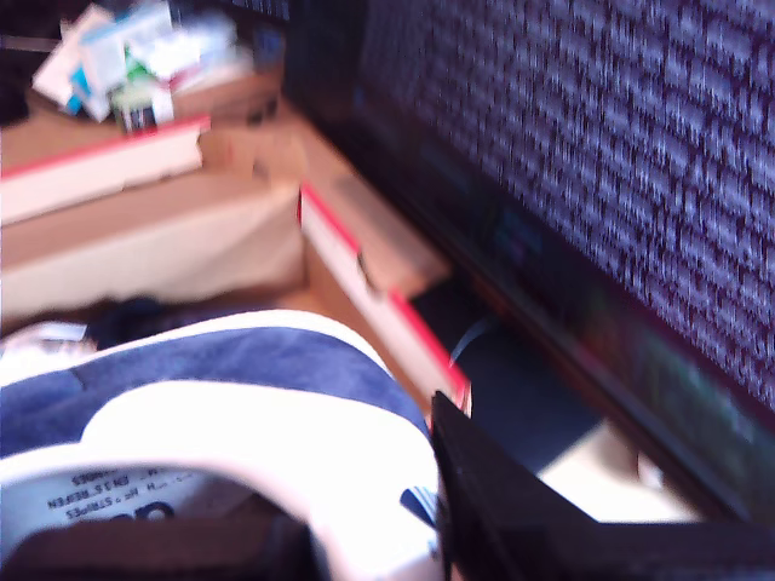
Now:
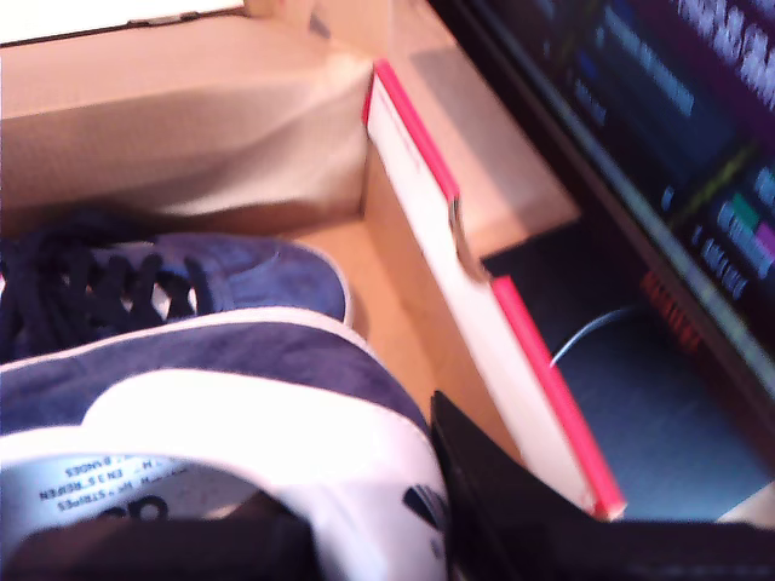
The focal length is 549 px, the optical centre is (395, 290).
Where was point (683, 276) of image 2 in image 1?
[490, 277]
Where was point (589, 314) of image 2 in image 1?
[474, 330]
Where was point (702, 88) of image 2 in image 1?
[469, 177]
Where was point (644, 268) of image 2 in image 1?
[473, 278]
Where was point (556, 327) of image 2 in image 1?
[452, 341]
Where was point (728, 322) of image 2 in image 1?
[515, 296]
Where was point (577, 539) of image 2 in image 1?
on the gripper
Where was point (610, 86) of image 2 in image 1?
[432, 182]
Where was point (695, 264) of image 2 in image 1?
[493, 268]
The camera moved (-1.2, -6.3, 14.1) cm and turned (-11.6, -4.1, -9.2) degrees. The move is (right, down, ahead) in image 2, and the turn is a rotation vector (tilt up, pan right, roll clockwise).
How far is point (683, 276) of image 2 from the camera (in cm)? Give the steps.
In image 1: (490, 277)
Lens distortion: small
With the camera's turn undone = (490, 277) rotated by (11.6, 4.1, 9.2) degrees = (544, 182)
Parallax in x = 544 - 683 = -139 px
Pixels from centre = 544 - 395 = 149 px
Depth = (focal length * move right - pixels from centre * move ahead) / parallax = (549 * (-1.2) - 149 * 14.1) / (-139) = (-658.8 - 2100.9) / (-139) = -2759.7 / (-139) = 19.9 cm
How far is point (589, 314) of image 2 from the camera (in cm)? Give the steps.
In image 1: (474, 330)
Lens distortion: small
With the camera's turn undone = (474, 330) rotated by (11.6, 4.1, 9.2) degrees = (516, 234)
Parallax in y = 234 - 314 = -80 px
Pixels from centre = 234 - 290 = -56 px
Depth = (focal length * move down - pixels from centre * move ahead) / parallax = (549 * (-6.3) - (-56) * 14.1) / (-80) = (-3458.7 - (-789.6)) / (-80) = -2669.1 / (-80) = 33.4 cm
